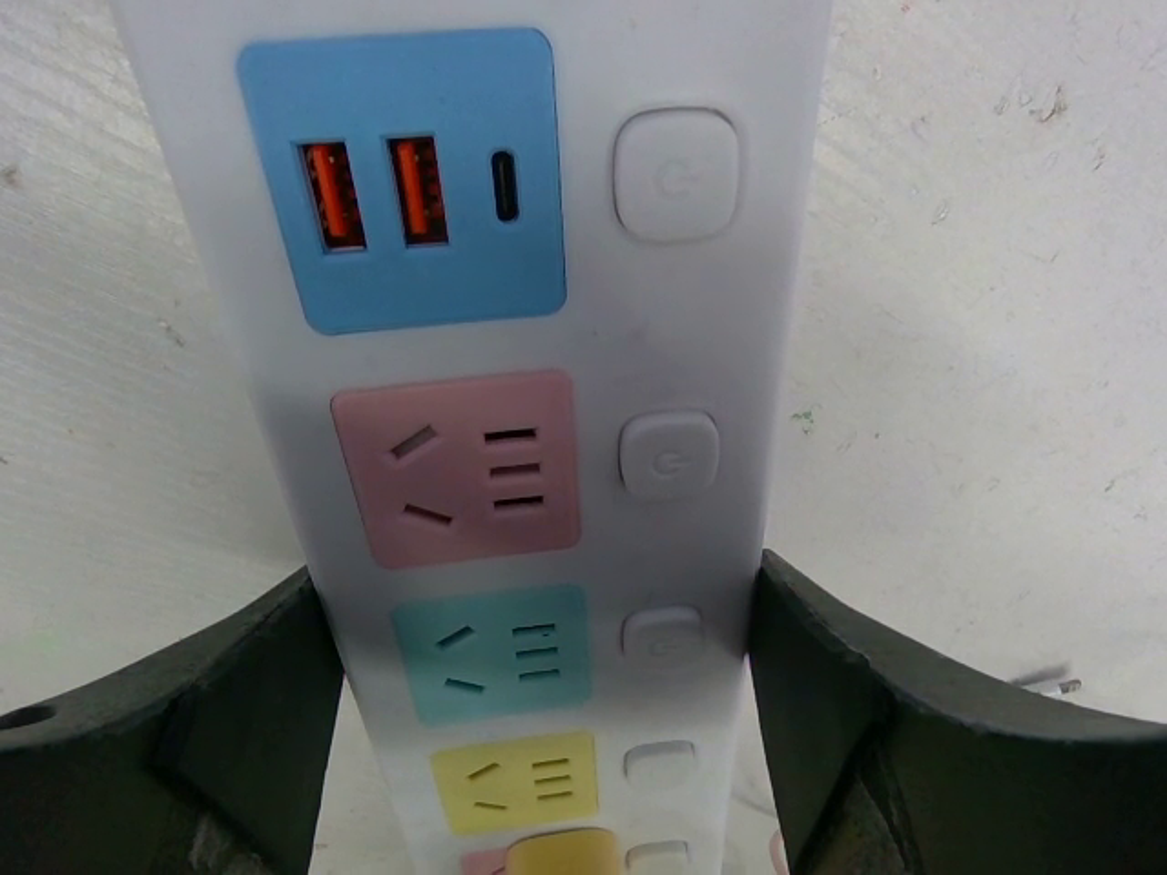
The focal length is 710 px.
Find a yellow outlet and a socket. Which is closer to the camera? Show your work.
Yellow outlet: at (529, 782), depth ≈ 15.1 cm
Socket: at (460, 463), depth ≈ 10.5 cm
Compare the depths: 10.5 < 15.1
Closer to the camera: socket
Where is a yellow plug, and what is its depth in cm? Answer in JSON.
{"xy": [589, 846], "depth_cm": 16.7}
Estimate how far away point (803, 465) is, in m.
0.15
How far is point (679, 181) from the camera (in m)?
0.09
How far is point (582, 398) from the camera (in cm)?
10.1
